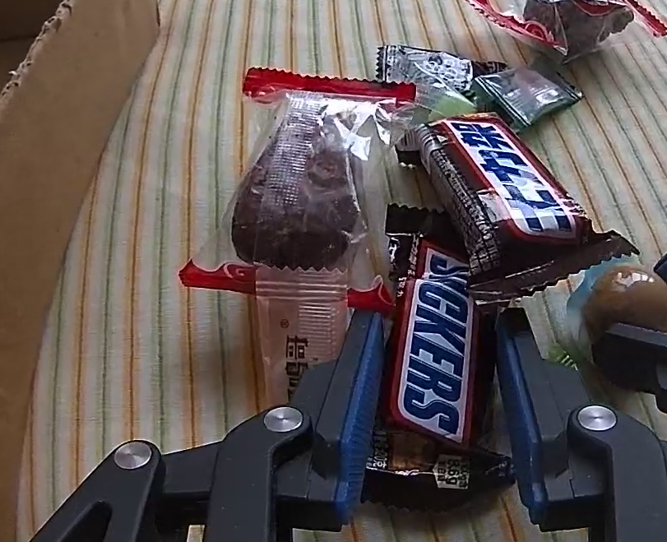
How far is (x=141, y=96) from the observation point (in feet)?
0.598

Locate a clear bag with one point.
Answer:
(303,190)

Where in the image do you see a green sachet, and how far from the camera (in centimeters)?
(525, 92), 16.4 centimeters

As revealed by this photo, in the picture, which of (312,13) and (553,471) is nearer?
(553,471)

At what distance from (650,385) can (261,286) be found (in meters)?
0.100

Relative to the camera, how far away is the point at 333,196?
121mm

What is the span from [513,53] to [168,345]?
17.0cm

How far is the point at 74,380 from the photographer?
13.5 centimetres

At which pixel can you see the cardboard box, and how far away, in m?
(30, 173), 0.121 m

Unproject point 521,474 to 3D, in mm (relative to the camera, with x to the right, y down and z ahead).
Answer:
(30, 37, 79)

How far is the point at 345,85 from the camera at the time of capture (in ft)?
0.469

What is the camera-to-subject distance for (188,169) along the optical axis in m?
0.165

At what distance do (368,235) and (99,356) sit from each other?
0.088 meters

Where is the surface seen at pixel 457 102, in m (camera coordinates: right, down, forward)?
(0.040, -0.056, 0.157)

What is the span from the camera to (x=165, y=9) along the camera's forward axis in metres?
0.206

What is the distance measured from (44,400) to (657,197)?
8.40 inches

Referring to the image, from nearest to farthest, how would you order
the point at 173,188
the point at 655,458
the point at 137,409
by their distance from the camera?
the point at 655,458 → the point at 137,409 → the point at 173,188

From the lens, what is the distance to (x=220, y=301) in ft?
0.473

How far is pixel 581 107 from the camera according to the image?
0.562 ft

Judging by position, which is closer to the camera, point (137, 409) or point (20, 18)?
point (137, 409)

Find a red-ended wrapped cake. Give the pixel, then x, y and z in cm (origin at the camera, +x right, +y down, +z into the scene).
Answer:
[565, 11], at (8.5, -9.8, 15.8)
